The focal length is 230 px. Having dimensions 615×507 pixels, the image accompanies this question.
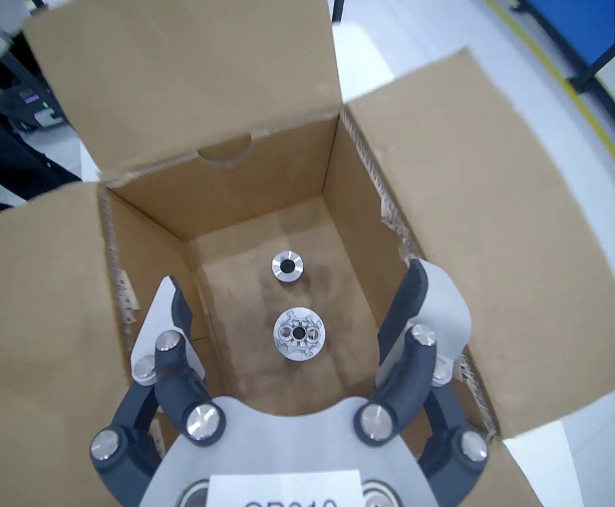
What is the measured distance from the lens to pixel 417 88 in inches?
7.98

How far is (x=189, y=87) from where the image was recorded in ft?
0.599

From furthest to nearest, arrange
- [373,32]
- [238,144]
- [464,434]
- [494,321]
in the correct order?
[373,32]
[238,144]
[494,321]
[464,434]

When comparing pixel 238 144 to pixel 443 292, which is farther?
pixel 238 144

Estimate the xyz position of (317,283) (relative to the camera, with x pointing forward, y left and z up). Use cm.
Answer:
(33.1, -2.1, -4.1)

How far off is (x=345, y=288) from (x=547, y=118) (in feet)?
5.922

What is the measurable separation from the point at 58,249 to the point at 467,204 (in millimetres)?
328

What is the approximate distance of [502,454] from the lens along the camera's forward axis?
0.153 metres

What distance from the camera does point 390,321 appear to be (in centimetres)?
9.6

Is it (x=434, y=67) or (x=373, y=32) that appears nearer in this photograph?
(x=434, y=67)

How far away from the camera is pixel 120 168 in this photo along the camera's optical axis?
19.9 cm

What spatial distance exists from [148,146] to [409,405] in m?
0.251

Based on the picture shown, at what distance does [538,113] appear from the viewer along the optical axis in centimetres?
119.4

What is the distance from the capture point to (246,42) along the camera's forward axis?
0.174 m

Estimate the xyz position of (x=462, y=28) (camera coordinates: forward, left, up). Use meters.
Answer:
(1.336, -1.039, 1.478)

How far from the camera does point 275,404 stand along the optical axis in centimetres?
29.5

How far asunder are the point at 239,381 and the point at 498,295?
0.295 m

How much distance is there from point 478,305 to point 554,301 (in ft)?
0.180

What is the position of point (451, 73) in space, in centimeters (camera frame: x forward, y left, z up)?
(19.8, -13.7, 16.8)

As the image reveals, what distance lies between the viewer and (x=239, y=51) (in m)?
0.177

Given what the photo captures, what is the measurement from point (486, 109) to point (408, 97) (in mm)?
68

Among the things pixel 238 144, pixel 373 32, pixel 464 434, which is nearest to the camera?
pixel 464 434

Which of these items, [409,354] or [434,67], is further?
[434,67]
